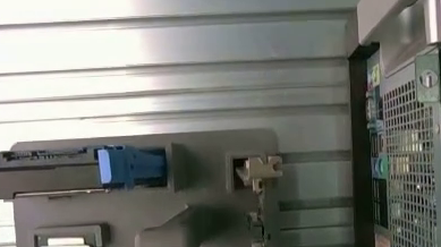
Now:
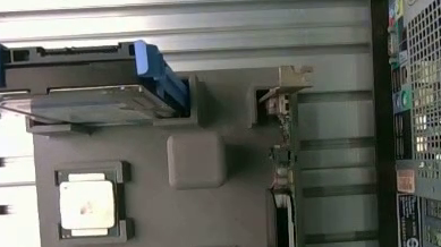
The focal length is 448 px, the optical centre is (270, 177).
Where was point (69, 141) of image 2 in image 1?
[49, 204]
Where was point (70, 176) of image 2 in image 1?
[50, 240]
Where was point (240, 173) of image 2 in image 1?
[219, 235]
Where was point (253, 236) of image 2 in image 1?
out of view
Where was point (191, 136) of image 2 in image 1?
[157, 233]
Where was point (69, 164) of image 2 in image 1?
[49, 229]
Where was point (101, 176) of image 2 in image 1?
[80, 240]
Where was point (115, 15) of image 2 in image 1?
[94, 76]
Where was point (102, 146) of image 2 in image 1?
[82, 209]
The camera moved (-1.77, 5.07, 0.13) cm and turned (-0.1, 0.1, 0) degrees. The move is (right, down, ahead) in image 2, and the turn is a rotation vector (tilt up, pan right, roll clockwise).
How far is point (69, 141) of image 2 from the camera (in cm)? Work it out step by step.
Match in image 1: (49, 204)
Lens distortion: small
Without the rotation = (49, 204) rotated by (0.1, -0.1, 0) degrees = (48, 203)
Parallax in y = 203 - 141 = 62 px
Pixels from centre = 203 - 177 = 26 px
Depth = (focal length * move down - pixels from centre * move ahead) / parallax = (448 * 5.07 - 26 * 0.13) / 62 = (2271.36 - 3.38) / 62 = 2267.98 / 62 = 36.6 cm
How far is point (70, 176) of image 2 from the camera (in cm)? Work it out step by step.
Match in image 1: (50, 240)
Lens distortion: small
Without the rotation = (50, 240) rotated by (0.1, -0.1, 0) degrees = (49, 239)
Parallax in y = 239 - 176 = 63 px
Pixels from centre = 239 - 177 = 62 px
Depth = (focal length * move down - pixels from centre * move ahead) / parallax = (448 * 5.07 - 62 * 0.13) / 63 = (2271.36 - 8.06) / 63 = 2263.3 / 63 = 35.9 cm
